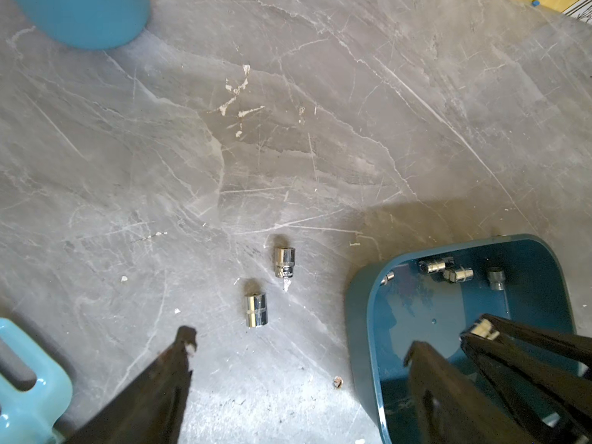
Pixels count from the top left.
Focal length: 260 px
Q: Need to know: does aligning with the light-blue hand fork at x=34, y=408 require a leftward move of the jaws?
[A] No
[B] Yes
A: B
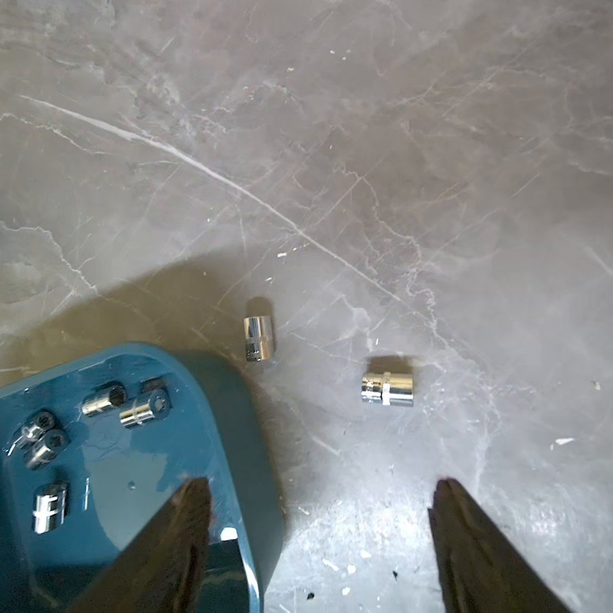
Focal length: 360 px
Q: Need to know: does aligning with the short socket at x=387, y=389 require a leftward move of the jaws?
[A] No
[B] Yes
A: A
